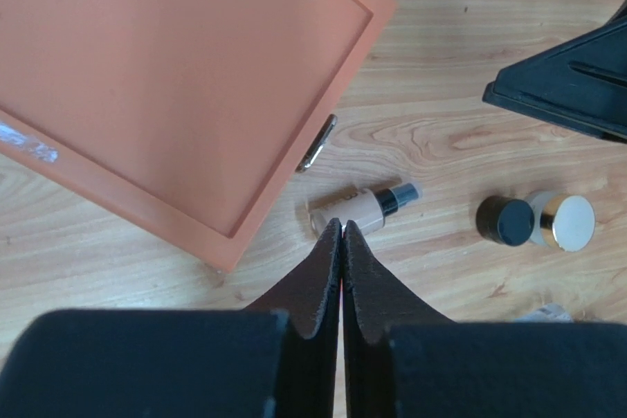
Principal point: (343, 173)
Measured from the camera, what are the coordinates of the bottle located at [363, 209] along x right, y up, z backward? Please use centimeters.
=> [1.6, -2.8, -36.0]
